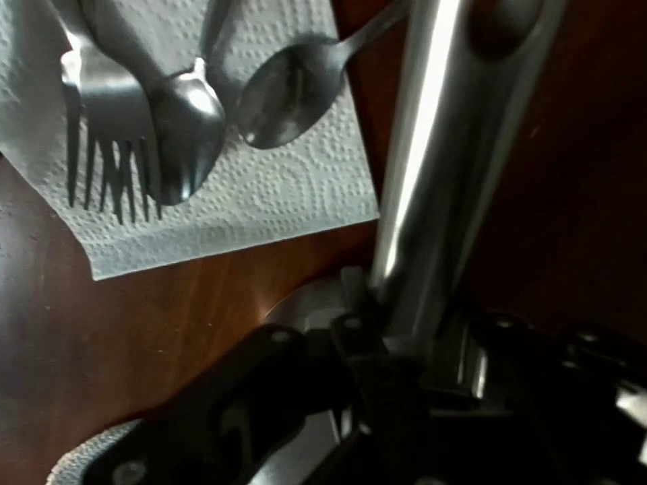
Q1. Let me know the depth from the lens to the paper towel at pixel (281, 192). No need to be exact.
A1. Approx. 23 cm.

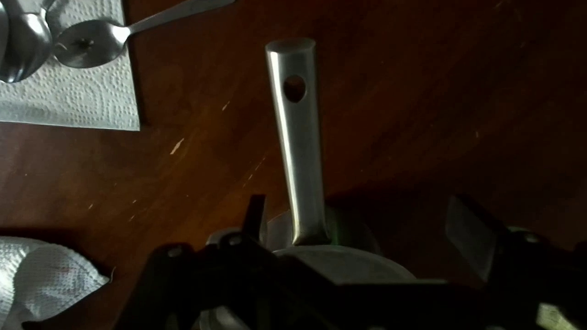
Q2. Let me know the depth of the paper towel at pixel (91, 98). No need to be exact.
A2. Approx. 28 cm.

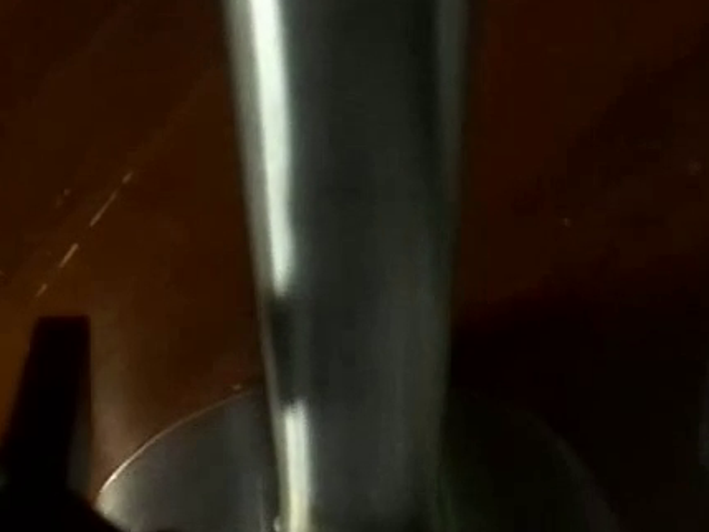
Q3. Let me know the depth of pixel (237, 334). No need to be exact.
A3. Approx. 26 cm.

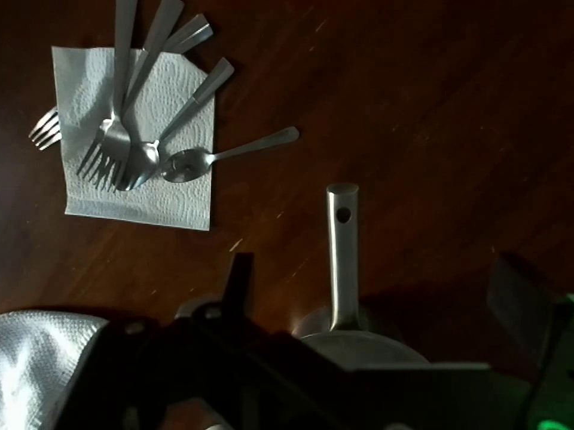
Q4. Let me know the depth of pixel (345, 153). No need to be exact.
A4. Approx. 42 cm.

